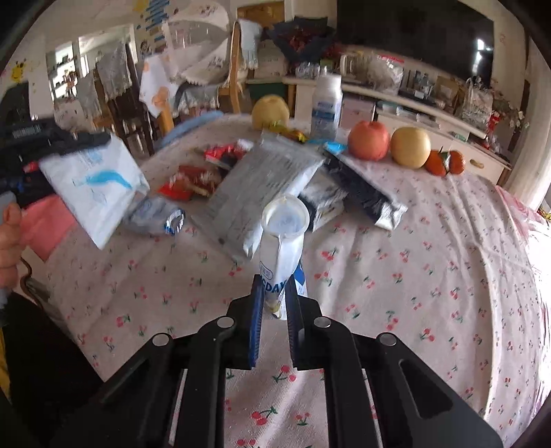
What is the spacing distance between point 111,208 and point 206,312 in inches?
4.66

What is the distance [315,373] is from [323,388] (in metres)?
0.014

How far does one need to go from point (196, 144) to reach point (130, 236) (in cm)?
25.1

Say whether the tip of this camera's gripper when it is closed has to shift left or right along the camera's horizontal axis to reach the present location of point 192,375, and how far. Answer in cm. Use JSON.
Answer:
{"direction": "left", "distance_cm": 2.7}

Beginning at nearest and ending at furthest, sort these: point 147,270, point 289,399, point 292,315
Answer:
point 292,315, point 289,399, point 147,270

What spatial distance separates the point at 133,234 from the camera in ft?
0.727

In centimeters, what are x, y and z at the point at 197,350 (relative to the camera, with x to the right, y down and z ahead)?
(-2.7, 4.1, 6.0)

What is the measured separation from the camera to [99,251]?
0.662 feet

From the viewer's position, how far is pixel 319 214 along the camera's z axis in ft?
0.699

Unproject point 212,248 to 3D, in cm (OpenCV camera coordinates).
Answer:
(-6.6, 2.0, 20.8)

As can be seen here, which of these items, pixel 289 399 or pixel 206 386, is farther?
pixel 289 399

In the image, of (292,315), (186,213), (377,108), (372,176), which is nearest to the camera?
(292,315)

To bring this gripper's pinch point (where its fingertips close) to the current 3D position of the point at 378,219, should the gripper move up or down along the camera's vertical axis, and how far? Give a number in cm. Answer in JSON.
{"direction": "up", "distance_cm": 4.6}

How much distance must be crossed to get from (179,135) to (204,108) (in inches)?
54.93

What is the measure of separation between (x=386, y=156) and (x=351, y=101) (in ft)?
3.286

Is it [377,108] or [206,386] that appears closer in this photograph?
[206,386]

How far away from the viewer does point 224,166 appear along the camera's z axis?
0.254 m

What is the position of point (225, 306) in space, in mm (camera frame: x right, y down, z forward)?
(-43, 65, 166)

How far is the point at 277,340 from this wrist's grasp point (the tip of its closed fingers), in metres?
0.051

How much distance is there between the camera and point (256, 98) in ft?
4.532

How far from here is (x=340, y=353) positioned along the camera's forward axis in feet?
0.197

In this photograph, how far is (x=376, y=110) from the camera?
105.3 centimetres

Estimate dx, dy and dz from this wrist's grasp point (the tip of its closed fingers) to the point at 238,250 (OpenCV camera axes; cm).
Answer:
(-3.8, -1.5, 7.5)

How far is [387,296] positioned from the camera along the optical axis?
166mm

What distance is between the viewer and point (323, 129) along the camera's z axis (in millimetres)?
349

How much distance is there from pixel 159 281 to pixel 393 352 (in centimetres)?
19.8
